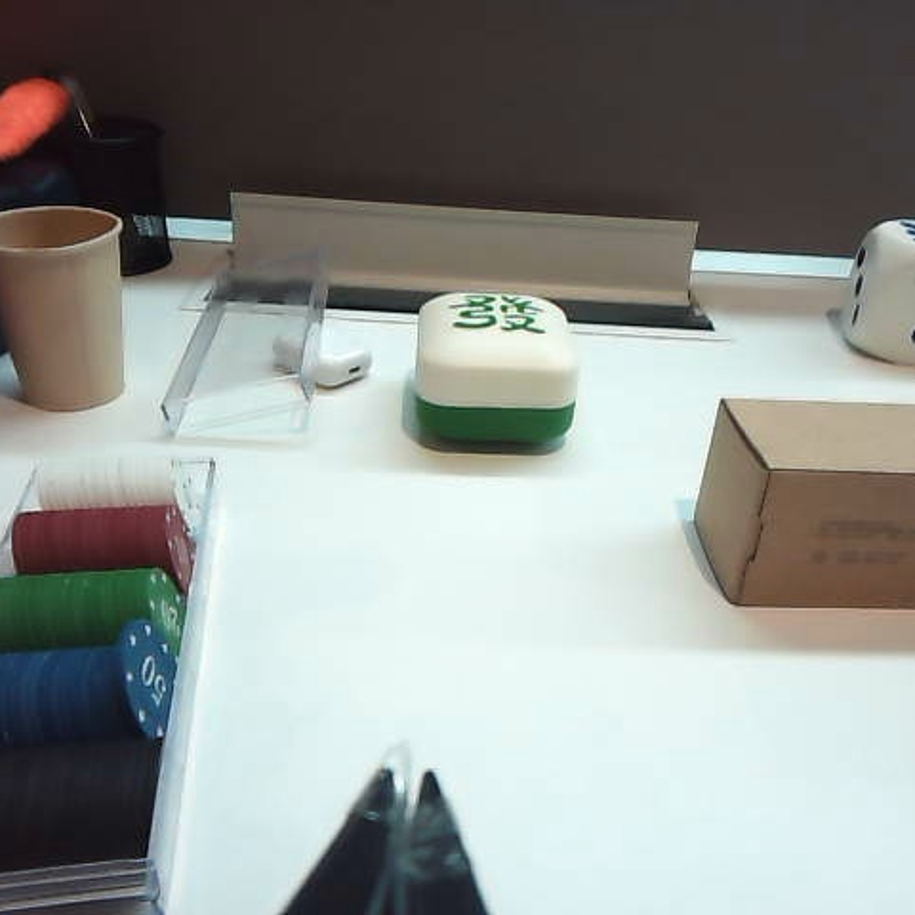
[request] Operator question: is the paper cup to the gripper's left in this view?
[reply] Yes
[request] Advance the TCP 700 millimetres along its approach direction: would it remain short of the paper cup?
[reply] No
